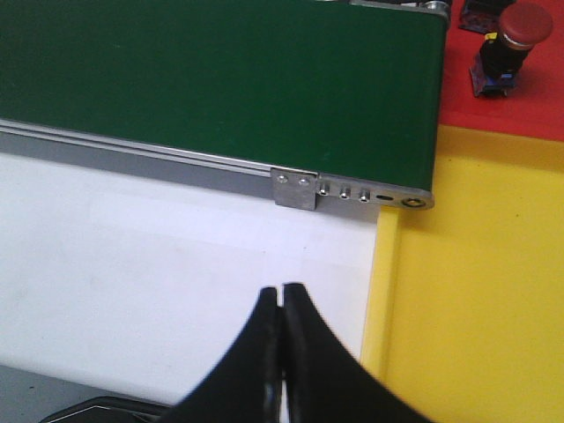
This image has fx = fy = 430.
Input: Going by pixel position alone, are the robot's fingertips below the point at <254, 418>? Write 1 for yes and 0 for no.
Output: 0
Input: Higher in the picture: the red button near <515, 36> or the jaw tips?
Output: the red button near <515, 36>
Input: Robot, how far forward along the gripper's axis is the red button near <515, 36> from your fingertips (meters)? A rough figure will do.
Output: 0.23
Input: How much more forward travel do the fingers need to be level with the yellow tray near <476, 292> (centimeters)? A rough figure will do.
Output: 18
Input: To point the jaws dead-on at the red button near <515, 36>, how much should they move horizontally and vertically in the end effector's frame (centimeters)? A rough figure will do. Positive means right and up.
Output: +17, +7
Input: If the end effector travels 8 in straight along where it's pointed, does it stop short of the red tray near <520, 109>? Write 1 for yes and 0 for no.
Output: 1
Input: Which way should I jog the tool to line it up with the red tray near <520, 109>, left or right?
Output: right
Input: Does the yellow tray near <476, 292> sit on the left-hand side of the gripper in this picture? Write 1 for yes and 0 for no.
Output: 0
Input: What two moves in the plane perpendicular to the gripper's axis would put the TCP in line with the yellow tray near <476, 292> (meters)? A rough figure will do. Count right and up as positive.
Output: +0.14, -0.11
